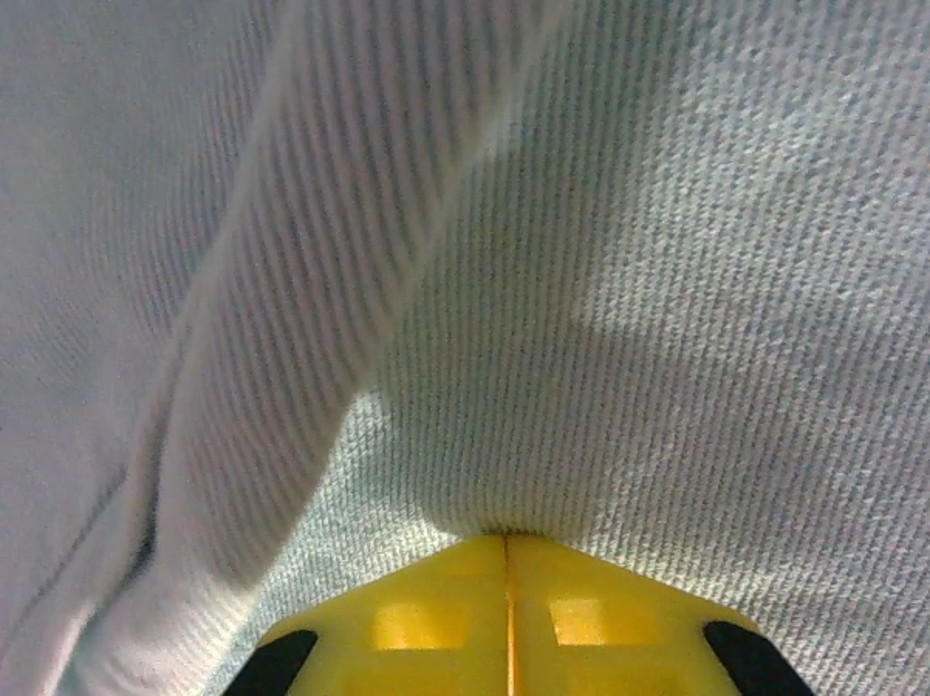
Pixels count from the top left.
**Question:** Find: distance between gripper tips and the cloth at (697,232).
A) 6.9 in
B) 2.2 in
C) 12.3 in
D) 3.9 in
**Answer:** B

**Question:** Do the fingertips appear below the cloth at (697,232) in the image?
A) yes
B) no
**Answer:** A

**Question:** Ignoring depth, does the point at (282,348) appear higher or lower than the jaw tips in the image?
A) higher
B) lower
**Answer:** A

